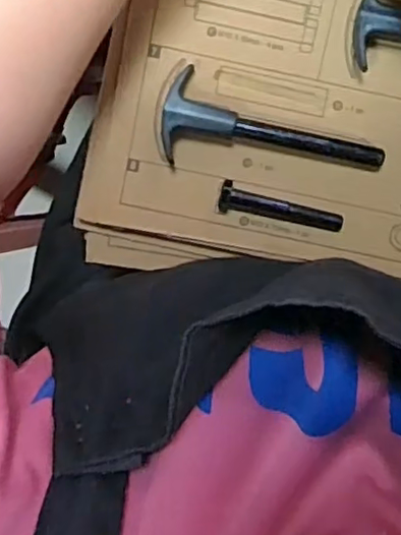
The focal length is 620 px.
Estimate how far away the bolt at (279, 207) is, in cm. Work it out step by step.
Endpoints: (219, 194), (339, 232)
Physical size: about 7.5 cm
Size in pixels = sqrt((339 - 219)^2 + (232 - 194)^2) = 126 px
Distance = focal length * physical size / size in pixels = 620 * 7.5 / 126 = 36.9 cm
